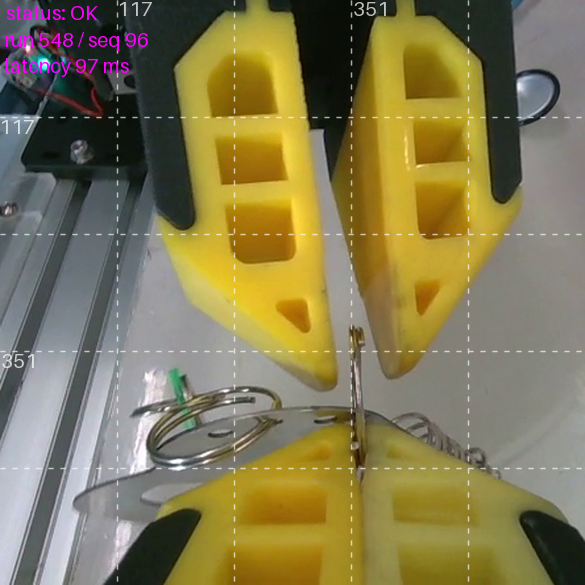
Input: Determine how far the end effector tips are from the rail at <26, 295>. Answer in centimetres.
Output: Around 22.5 centimetres to the rail at <26, 295>.
